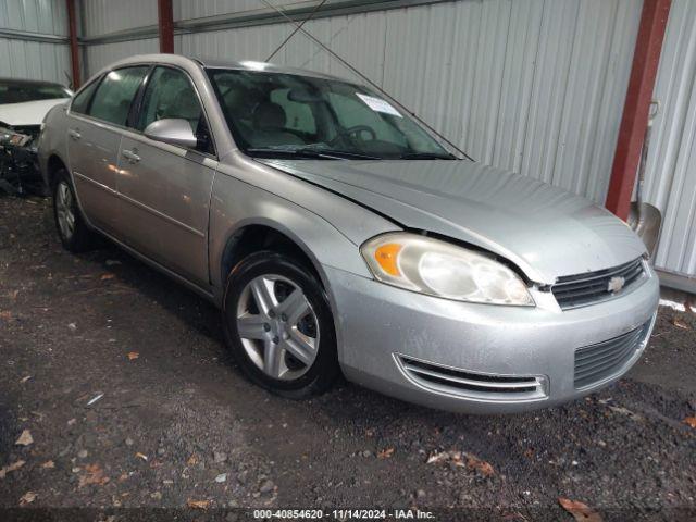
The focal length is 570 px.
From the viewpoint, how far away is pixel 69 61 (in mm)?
12289

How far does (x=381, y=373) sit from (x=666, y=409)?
1.64 metres

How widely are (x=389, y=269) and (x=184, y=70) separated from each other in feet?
6.23

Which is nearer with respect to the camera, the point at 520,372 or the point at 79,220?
the point at 520,372

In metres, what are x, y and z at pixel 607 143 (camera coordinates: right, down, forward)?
(2.07, -0.94, 4.52)

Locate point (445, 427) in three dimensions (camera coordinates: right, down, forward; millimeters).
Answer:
(427, 733, 2490)

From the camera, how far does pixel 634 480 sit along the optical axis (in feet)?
7.28

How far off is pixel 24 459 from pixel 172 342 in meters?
1.10

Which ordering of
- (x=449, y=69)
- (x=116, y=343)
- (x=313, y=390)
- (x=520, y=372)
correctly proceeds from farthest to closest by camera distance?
1. (x=449, y=69)
2. (x=116, y=343)
3. (x=313, y=390)
4. (x=520, y=372)

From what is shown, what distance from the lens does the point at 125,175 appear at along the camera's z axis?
3.39 m

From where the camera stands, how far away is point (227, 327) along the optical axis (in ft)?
8.93

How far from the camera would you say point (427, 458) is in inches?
89.8

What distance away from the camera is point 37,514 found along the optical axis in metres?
1.88

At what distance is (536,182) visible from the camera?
298 centimetres

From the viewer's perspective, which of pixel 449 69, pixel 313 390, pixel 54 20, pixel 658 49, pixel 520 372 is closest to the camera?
pixel 520 372

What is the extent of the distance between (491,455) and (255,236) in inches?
55.5

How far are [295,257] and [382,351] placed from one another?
2.01 ft

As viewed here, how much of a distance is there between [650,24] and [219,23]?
591cm

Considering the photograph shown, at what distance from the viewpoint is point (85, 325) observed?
11.0 feet

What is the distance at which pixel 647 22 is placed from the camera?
13.1 ft

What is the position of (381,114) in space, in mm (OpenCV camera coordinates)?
(203, -897, 3479)

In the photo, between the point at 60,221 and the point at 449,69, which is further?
the point at 449,69

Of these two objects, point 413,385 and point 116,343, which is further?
point 116,343
